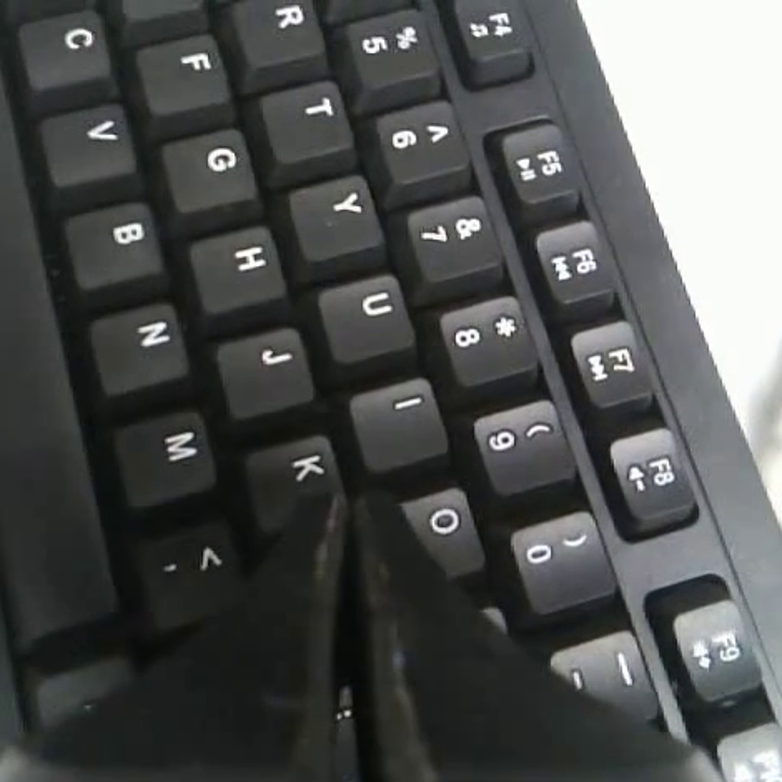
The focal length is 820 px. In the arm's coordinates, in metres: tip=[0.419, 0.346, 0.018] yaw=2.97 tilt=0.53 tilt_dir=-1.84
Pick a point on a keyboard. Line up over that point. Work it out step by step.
Keyboard: at (230, 262)
Going straight down, the gripper lands at: (343, 590)
Offset right in the picture ≈ -0.021 m
Offset up in the picture ≈ 0.054 m
Picture right, in the arm's axes = (cos(yaw), sin(yaw)) = (cos(2.97), sin(2.97)) = (-0.985, 0.171)
Picture up, in the arm's axes = (-sin(yaw), cos(yaw)) = (-0.171, -0.985)
Move = offset right × picture right + offset up × picture up = -0.021 × (-0.985, 0.171) + 0.054 × (-0.171, -0.985) = (0.011, -0.057) m
New position = tip + move = (0.419, 0.346) + (0.011, -0.057) = (0.430, 0.289) m
Length of the move = √(0.011² + (-0.057)²) = 0.058 m
Lined up to begin with (within 0.02 m)? 0.058 ≥ 0.02, so no
